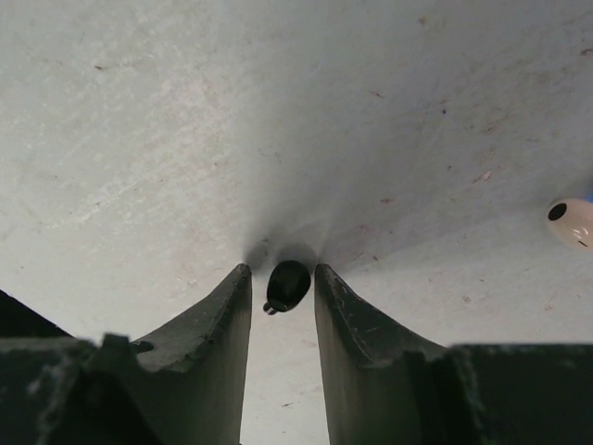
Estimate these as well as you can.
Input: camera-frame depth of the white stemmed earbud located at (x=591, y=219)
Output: About 4.6 inches from the camera.
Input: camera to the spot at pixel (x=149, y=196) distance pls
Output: Around 5.1 inches.
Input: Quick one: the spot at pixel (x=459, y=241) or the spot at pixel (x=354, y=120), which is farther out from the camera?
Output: I think the spot at pixel (x=459, y=241).
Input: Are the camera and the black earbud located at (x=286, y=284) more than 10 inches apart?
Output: nope
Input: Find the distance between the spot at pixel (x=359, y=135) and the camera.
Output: About 4.5 inches.
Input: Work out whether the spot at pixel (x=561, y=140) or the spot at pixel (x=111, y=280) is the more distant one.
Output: The spot at pixel (x=111, y=280) is more distant.
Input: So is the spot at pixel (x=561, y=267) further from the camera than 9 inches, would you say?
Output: nope
